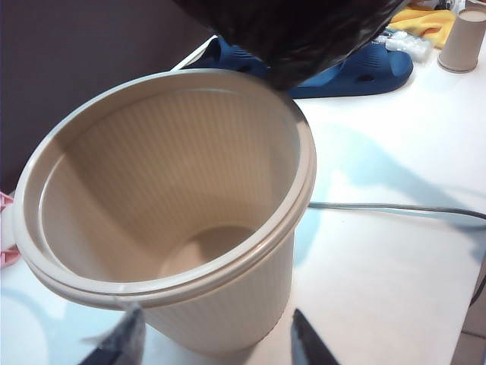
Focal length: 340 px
[request] How far must you still advance to be level with the black garbage bag located at (296,31)? Report lengths in centimetres.
[reply] 23
[request] Hand frame: the black garbage bag located at (296,31)'s up/down offset from the tool axis? Report lengths in centimetres. Count down as positive.
[reply] -5
[request] How far to the left or right of where the gripper is pointing is the black garbage bag located at (296,31)? Report lengths in centimetres. Use signs: + is left.
[reply] -4
